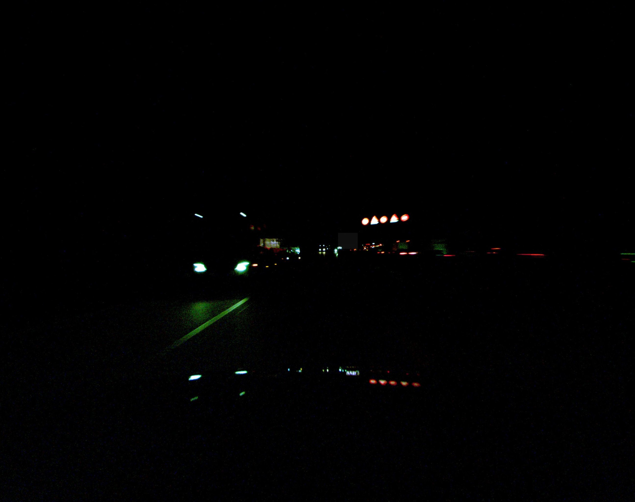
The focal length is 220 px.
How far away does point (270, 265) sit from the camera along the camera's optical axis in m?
13.1

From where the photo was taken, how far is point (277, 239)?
1525 cm

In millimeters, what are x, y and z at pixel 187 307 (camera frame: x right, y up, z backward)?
(-4131, -1698, -7017)

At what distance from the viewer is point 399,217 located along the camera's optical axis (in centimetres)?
4259

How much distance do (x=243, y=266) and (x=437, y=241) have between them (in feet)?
89.8

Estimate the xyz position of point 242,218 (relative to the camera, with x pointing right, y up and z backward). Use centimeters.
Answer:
(-331, 150, -967)

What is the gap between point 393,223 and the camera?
43128mm

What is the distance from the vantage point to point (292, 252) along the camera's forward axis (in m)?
21.6

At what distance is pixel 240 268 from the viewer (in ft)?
31.1

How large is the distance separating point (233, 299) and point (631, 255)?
37.1 ft

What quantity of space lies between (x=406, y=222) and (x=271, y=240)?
36.2 m

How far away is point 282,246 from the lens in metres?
16.7

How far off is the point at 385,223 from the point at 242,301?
39830 millimetres

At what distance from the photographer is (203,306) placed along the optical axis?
7159mm

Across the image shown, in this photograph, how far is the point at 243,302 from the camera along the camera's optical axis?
7465mm

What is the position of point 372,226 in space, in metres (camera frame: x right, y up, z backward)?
(10.40, 5.28, -43.60)
